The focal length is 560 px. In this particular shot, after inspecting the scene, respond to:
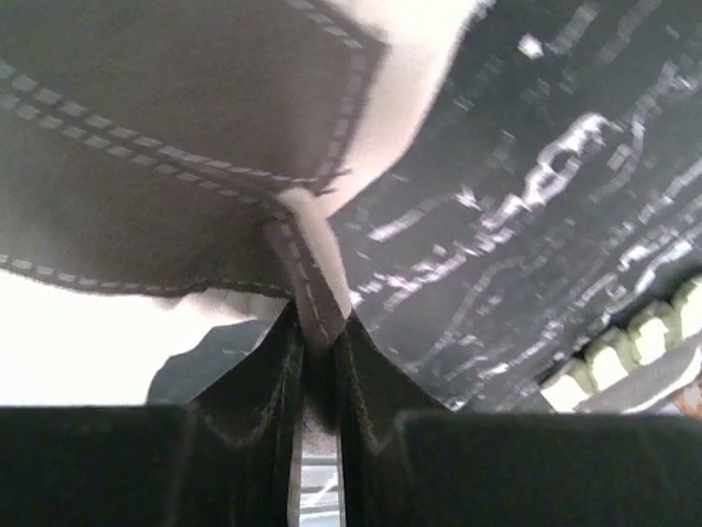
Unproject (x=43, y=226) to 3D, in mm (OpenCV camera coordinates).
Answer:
(-77, -9, 135)

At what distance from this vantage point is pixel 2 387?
6.62 inches

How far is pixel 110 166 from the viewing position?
0.14m

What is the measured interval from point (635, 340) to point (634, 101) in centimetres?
23.1

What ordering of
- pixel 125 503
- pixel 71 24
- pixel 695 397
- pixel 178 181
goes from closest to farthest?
pixel 125 503 < pixel 71 24 < pixel 178 181 < pixel 695 397

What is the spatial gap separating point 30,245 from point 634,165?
0.771 feet

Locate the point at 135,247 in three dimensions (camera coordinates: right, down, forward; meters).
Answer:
(-0.059, -0.004, 0.149)

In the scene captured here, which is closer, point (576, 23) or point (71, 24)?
point (71, 24)

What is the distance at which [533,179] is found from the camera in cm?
21.8

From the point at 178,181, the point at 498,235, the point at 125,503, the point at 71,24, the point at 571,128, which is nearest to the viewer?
the point at 125,503

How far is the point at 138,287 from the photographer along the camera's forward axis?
15.5 centimetres

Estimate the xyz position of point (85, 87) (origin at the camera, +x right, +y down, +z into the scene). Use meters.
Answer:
(-0.059, -0.039, 0.120)

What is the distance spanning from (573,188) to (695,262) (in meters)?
0.19

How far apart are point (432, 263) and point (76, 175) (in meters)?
0.14

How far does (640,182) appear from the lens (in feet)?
0.85

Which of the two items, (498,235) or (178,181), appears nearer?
(178,181)

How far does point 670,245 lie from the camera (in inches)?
12.88

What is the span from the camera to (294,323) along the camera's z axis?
0.12 meters

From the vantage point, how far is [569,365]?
385 millimetres

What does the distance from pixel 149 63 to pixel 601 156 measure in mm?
182

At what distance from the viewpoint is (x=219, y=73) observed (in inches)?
5.15

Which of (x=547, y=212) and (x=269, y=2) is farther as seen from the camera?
(x=547, y=212)

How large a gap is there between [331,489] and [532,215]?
22.3cm
